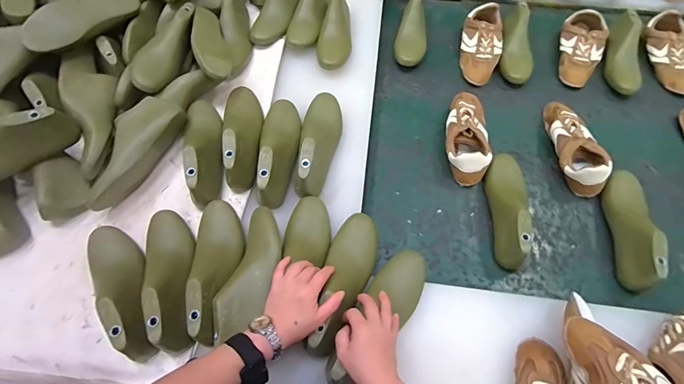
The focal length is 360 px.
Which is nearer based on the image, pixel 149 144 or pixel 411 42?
pixel 149 144

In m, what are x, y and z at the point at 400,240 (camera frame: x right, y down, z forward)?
(0.118, 0.096, 0.713)

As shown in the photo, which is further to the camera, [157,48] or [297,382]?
[157,48]

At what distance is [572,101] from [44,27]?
3.853 feet

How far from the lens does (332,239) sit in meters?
0.637

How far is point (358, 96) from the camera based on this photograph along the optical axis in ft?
2.697

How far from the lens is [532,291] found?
663mm

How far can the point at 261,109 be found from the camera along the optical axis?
0.761 metres

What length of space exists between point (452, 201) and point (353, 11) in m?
0.574

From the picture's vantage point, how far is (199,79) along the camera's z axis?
761mm

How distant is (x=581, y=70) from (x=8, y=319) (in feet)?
4.215

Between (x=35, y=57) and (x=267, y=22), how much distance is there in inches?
18.99

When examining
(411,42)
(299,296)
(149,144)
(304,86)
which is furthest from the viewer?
(411,42)

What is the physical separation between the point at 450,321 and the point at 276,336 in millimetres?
290

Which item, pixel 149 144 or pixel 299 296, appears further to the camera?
pixel 149 144

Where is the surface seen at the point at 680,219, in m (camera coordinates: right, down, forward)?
(0.714, 0.058, 0.751)

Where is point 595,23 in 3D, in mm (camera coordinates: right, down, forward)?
(653, -436, 916)

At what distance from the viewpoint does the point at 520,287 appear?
66.7cm

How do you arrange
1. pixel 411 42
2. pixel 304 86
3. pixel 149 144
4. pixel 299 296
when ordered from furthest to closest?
pixel 411 42 > pixel 304 86 > pixel 149 144 > pixel 299 296

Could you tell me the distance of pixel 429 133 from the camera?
84.0 centimetres

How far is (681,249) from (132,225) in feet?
3.573

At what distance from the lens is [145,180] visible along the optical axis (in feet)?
2.349

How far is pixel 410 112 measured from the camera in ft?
2.834
